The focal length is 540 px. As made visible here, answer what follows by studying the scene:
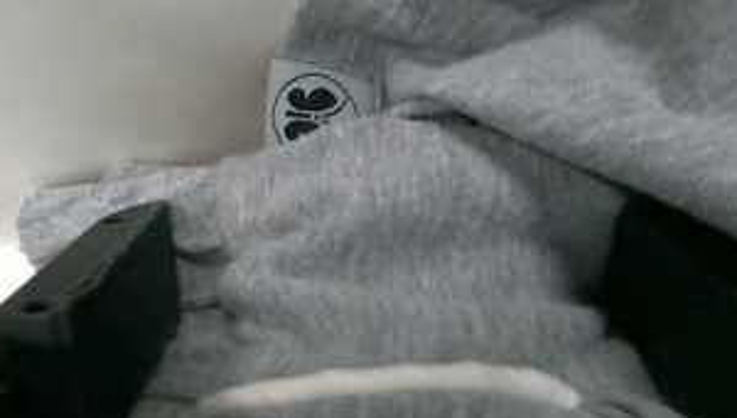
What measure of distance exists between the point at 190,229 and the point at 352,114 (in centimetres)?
4.2

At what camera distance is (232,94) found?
143mm

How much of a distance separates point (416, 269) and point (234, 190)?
0.127ft

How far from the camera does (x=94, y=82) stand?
138 mm

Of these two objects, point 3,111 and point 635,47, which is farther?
point 3,111

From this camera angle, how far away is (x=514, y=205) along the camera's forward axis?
91mm

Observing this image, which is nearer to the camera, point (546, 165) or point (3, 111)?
point (546, 165)

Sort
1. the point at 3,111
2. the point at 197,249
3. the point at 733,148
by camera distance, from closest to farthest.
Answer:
the point at 733,148
the point at 197,249
the point at 3,111

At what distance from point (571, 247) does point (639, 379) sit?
23 mm

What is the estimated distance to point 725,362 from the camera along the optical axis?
2.80 inches

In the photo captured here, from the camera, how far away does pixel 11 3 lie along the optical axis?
13.4 centimetres

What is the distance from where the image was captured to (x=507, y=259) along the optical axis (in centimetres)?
9.2

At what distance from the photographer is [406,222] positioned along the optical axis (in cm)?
9.1

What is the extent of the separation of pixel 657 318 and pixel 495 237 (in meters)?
0.027

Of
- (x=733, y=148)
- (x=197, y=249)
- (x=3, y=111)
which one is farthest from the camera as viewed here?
(x=3, y=111)

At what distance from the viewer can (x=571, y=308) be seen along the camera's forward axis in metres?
0.089

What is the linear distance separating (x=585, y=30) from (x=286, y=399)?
8.3 cm

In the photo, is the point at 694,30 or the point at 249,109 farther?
the point at 249,109

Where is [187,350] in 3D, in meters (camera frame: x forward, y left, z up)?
(0.095, 0.033, -0.026)

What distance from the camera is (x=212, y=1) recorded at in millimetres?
140

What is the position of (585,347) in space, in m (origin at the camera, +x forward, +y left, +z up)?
(0.088, -0.035, -0.023)

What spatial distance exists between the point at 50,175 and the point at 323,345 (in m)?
0.097

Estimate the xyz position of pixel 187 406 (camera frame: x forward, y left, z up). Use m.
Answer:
(0.089, 0.031, -0.034)
